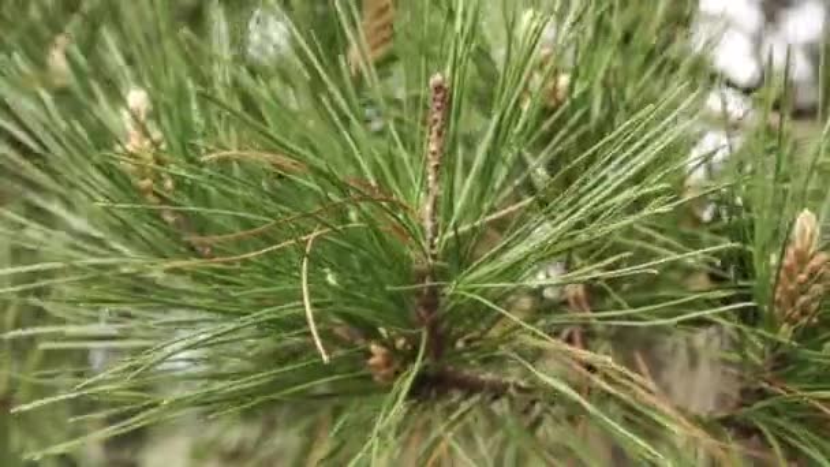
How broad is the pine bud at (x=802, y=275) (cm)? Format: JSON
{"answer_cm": 2.1}
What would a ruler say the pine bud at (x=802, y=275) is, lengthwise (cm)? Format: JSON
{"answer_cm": 5.1}
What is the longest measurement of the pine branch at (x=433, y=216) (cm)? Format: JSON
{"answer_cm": 11.4}
